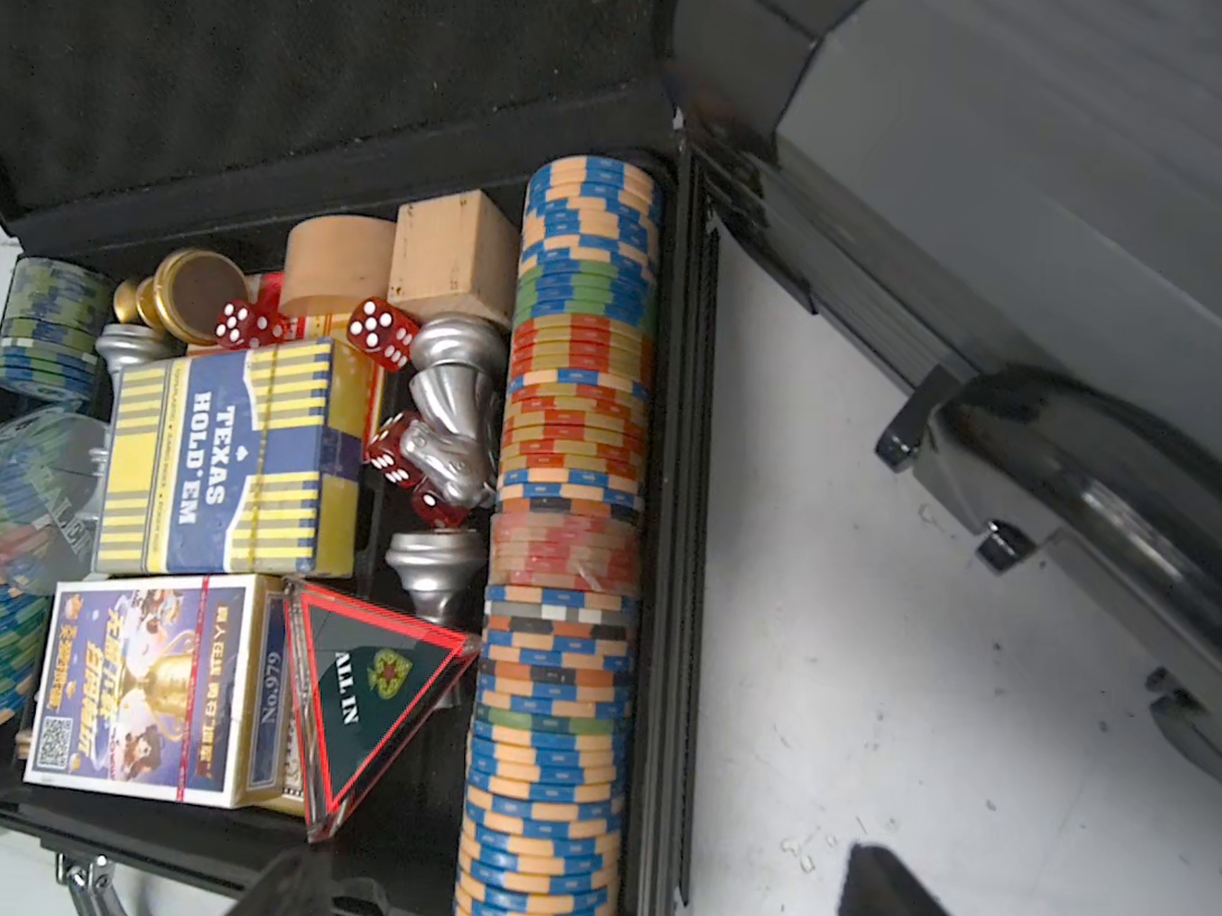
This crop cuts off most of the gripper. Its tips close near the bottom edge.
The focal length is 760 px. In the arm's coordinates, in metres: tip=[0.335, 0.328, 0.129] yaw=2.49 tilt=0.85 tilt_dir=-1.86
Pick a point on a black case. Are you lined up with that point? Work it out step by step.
Black case: pixel (223, 20)
Spot straight below the gripper: (752, 819)
Error right in the picture ≈ -0.136 m
Error up in the picture ≈ 0.212 m
Picture right, in the arm's axes = (cos(yaw), sin(yaw)) = (cos(2.49), sin(2.49)) = (-0.795, 0.606)
Picture up, in the arm's axes = (-sin(yaw), cos(yaw)) = (-0.606, -0.795)
Move = error right × picture right + error up × picture up = -0.136 × (-0.795, 0.606) + 0.212 × (-0.606, -0.795) = (-0.020, -0.251) m
New position = tip + move = (0.335, 0.328) + (-0.020, -0.251) = (0.315, 0.077) m
Distance to move = √((-0.020)² + (-0.251)²) = 0.252 m
Lined up (within 0.02 m)? 0.252 ≥ 0.02, so no
